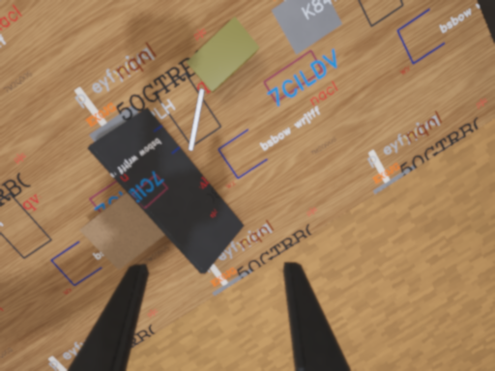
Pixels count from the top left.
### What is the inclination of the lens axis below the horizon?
approx. 76 deg

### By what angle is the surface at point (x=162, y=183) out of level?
approx. 42 deg

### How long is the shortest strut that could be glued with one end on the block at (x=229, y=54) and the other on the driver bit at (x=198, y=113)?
approx. 4 millimeters

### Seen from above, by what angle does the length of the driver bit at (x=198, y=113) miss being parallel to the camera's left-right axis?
approx. 77 deg

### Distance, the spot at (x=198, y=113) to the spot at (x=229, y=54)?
approx. 74 millimeters

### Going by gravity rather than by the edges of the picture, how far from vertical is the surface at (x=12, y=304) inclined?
approx. 90 deg

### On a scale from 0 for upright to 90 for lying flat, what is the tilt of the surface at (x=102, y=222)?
approx. 90 deg

